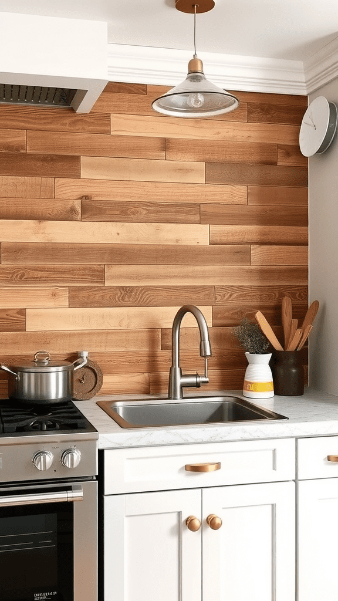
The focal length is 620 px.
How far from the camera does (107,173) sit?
8.49 ft

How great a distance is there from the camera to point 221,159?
107 inches

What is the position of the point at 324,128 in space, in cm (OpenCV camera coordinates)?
(64, -70, 254)

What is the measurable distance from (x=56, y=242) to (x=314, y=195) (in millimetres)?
1155

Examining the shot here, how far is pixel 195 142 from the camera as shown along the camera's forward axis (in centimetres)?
268

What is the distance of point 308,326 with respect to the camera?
259cm

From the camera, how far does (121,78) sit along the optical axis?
2.57 meters

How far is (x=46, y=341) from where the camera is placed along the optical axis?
2516 mm

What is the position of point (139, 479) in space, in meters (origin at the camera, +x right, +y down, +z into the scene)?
(-0.09, 0.57, 1.98)

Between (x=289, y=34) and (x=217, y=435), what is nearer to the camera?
(x=217, y=435)

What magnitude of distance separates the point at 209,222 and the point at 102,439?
1162 millimetres

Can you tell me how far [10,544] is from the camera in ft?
6.06

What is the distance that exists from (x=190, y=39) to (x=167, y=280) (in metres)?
0.97

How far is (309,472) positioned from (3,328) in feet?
4.22

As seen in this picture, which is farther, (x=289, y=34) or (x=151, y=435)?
(x=289, y=34)

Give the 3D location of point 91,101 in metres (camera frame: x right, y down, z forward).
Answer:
(-0.30, -0.77, 2.41)

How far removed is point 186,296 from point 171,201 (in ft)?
1.35

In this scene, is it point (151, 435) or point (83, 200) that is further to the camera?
point (83, 200)

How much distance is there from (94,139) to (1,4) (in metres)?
0.63

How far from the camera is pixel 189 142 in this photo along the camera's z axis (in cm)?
268

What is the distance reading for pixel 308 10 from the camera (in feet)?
7.22
